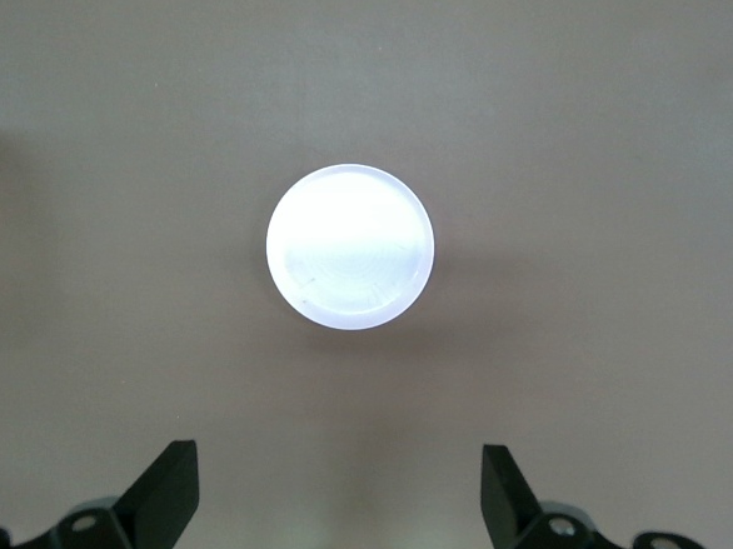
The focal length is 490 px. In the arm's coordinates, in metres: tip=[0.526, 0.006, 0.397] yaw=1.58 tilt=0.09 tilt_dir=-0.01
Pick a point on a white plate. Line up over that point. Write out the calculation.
White plate: at (349, 246)
Where the gripper would land: (363, 262)
Error right in the picture ≈ -0.015 m
Error up in the picture ≈ 0.017 m
Picture right, in the arm's axes = (cos(yaw), sin(yaw)) = (cos(1.58), sin(1.58)) = (-0.009, 1.000)
Picture up, in the arm's axes = (-sin(yaw), cos(yaw)) = (-1.000, -0.009)
Move = error right × picture right + error up × picture up = -0.015 × (-0.009, 1.000) + 0.017 × (-1.000, -0.009) = (-0.017, -0.015) m
New position = tip + move = (0.526, 0.006) + (-0.017, -0.015) = (0.509, -0.009) m
Length of the move = √((-0.017)² + (-0.015)²) = 0.023 m
Lined up already (within 0.02 m)? 0.023 ≥ 0.02, so no
